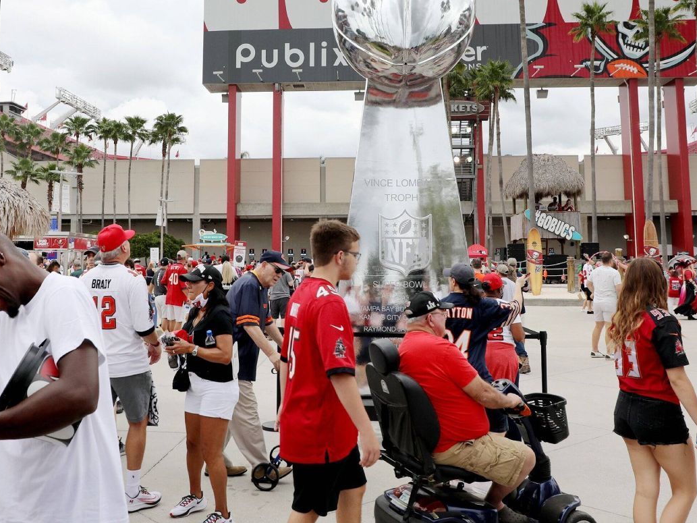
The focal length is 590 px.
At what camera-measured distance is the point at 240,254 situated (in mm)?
19754

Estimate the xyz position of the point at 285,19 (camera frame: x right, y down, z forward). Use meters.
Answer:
(-4.04, -15.25, 37.01)

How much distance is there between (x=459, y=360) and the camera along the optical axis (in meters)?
3.47

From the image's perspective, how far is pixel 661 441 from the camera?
337 cm

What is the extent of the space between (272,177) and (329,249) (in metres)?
37.5

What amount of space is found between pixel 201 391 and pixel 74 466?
88.9 inches

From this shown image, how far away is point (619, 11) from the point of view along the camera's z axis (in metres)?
38.4

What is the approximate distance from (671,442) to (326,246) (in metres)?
2.15

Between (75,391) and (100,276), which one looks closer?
(75,391)

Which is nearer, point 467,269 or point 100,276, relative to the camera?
point 100,276

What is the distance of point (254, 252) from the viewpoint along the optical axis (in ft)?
150

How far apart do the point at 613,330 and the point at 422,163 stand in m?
3.92

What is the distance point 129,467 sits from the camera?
4419mm

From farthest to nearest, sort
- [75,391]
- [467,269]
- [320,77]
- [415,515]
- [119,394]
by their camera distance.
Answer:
1. [320,77]
2. [467,269]
3. [119,394]
4. [415,515]
5. [75,391]

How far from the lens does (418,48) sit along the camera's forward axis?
7068 mm

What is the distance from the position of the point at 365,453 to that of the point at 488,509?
3.63ft

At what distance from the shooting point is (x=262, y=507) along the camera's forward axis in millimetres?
4439

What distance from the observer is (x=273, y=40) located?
36.8 m

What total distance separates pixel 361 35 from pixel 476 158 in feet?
110

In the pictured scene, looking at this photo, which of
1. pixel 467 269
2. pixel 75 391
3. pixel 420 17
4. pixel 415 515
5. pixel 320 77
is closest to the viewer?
pixel 75 391

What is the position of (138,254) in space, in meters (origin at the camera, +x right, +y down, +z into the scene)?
(-13.90, -0.45, 38.52)

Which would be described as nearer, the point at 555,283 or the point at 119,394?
the point at 119,394

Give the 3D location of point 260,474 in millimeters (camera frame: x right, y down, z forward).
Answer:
(-719, 1725, 4828)
